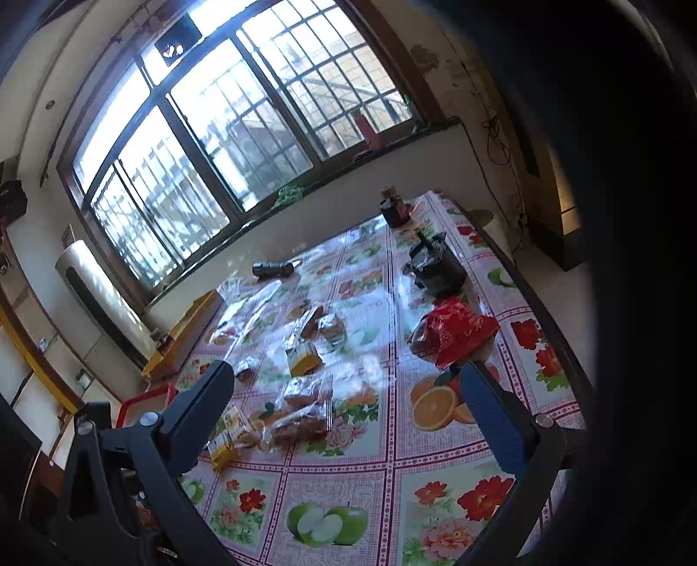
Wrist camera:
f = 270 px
Looking at the point at (401, 193) and the point at (339, 330), the one further back is the point at (401, 193).
Between the point at (401, 193) and the point at (210, 136), the distance is 1.20 m.
The distance between the lens and the point at (554, 163) is 0.80 m.
Of the point at (323, 67) and the point at (210, 136), the one with the larger depth is the point at (210, 136).
From where the picture was taken, the point at (363, 219) is about 1.34 m away.
From the viewpoint of this photo, the point at (289, 105) is 1.21 m away.
Straight-line distance, the point at (289, 105) to the point at (554, 163): 1.37 m.
